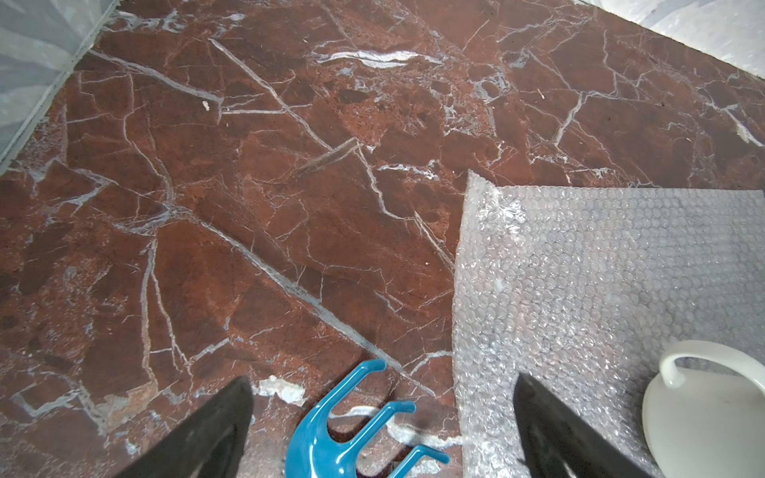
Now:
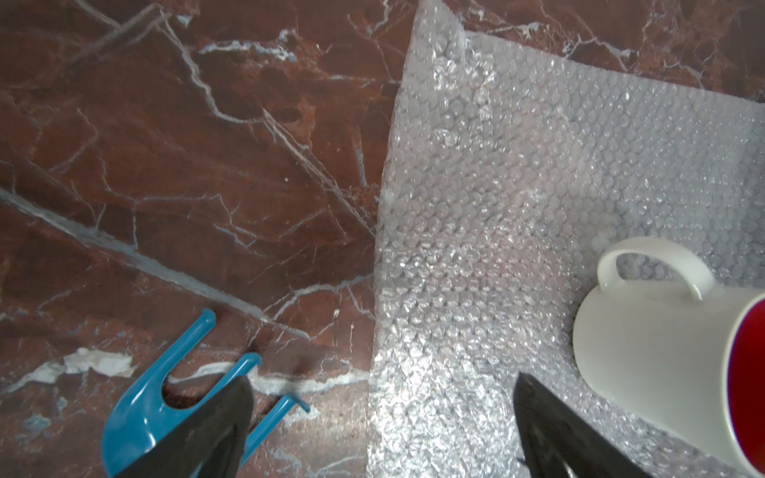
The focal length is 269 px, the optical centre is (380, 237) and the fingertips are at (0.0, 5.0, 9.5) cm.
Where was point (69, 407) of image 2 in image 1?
[256, 424]
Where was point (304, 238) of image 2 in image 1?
[436, 311]
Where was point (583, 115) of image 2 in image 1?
[594, 225]
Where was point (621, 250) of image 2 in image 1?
[680, 353]
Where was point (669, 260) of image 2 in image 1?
[730, 364]
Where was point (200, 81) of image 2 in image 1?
[376, 188]
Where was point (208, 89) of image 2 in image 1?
[381, 194]
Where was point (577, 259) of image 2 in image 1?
[619, 351]
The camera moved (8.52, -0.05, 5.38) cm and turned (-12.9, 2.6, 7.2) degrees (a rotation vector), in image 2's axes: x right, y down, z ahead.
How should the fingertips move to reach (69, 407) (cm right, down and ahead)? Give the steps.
Match in image 1: (256, 424)
Lens distortion: small
Without the rotation = (256, 424) rotated by (12.9, -2.6, -7.2) degrees = (276, 360)
Shift in x = 276 - 69 = 207 px
Pixels from centre = 276 - 380 = -104 px
Depth = (focal length * move right - pixels from centre * move ahead) / shift = (269 * 8.52 - (-104) * 5.38) / 207 = (2291.88 - (-559.52)) / 207 = 2851.4 / 207 = 13.8 cm
Right of the camera ~ -16.1 cm
Down from the camera ~ 8.2 cm
Offset = (right, down, depth) - fingertips = (-16.1, 8.2, 13.8) - (0.0, 5.0, 9.5) = (-16.1, 3.2, 4.3) cm
Is that point where the fingertips would close? no
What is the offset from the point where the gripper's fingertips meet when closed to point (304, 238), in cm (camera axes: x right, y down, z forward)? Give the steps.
Match in image 1: (436, 311)
Lens distortion: small
Without the rotation = (436, 311) rotated by (12.9, -2.6, -7.2) degrees = (427, 242)
Shift in x = 427 - 304 = 123 px
Pixels from centre = 427 - 380 = 47 px
Depth = (focal length * move right - pixels from centre * move ahead) / shift = (269 * 8.52 - 47 * 5.38) / 123 = (2291.88 - 252.86) / 123 = 2039.02 / 123 = 16.6 cm
Right of the camera = (x - centre x) * depth / focal length = (304 - 380) * 16.6 / 269 = -4.7 cm
Down from the camera = (y - centre y) * depth / focal length = (238 - 237) * 16.6 / 269 = 0.1 cm
Offset = (right, down, depth) - fingertips = (-4.7, 0.1, 16.6) - (0.0, 5.0, 9.5) = (-4.7, -4.9, 7.1) cm
Is that point where the fingertips would close? no
